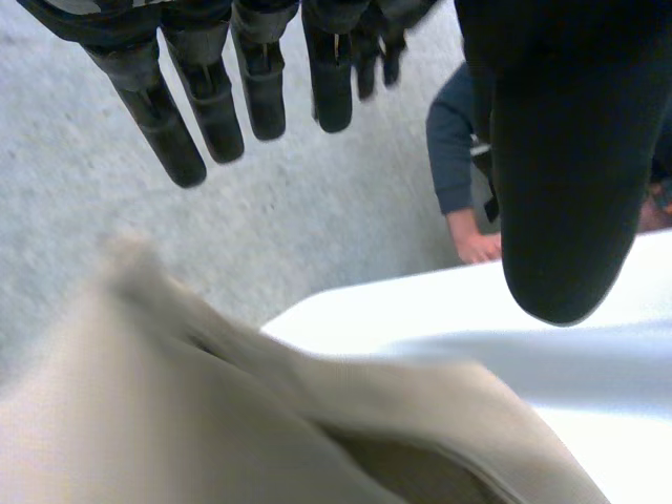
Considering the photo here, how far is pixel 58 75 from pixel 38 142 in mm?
118

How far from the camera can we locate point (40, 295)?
0.561 m

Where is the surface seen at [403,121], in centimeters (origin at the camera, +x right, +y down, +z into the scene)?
(21.1, -42.5, 130.1)

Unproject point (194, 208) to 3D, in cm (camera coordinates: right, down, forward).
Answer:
(-25.8, -8.5, 74.6)

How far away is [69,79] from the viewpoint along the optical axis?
637mm

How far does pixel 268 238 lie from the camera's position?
2.783ft

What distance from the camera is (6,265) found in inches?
21.32

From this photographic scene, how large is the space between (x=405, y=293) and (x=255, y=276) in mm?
311

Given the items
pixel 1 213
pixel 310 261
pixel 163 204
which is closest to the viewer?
pixel 1 213

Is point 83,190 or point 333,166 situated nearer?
point 83,190

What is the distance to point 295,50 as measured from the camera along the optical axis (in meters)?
1.006

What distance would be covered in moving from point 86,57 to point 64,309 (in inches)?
16.01

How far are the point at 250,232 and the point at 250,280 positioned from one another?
0.097 metres

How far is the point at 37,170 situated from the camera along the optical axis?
1.918 feet

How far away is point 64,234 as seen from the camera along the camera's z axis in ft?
1.949

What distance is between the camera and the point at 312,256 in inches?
36.34

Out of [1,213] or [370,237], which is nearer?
[1,213]

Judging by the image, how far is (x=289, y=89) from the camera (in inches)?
38.29

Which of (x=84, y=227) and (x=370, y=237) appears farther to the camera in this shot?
(x=370, y=237)

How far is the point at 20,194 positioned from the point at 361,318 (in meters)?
0.516

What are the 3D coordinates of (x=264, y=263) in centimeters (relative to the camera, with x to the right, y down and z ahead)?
(-14.6, 1.5, 82.9)

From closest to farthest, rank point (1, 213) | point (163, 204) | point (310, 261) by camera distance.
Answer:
point (1, 213) < point (163, 204) < point (310, 261)

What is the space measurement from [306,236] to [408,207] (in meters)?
0.431
